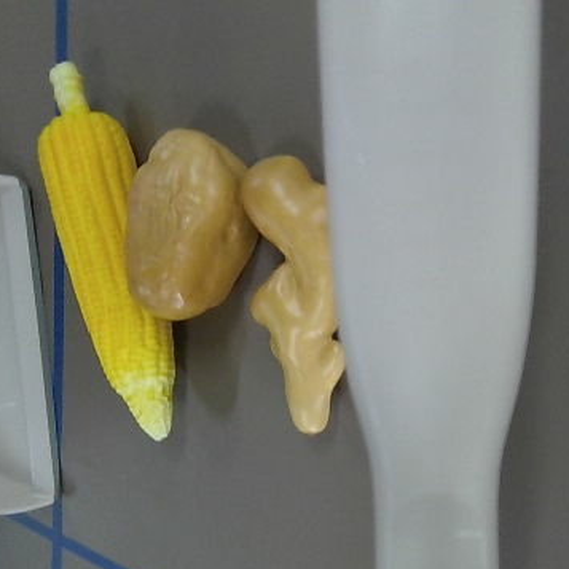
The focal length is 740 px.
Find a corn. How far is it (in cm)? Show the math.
Location: (86, 158)
Endpoints: (62, 63), (156, 438)
Span in pixels = √((156 − 62)² + (438 − 63)²) = 387 px
Actual span ≈ 21.4 cm
Depth = focal length × actual span / span in pixels = 740 × 21.4 / 387 = 40.9 cm
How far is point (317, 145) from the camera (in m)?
0.36
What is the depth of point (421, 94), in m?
0.12
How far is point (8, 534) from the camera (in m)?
0.56
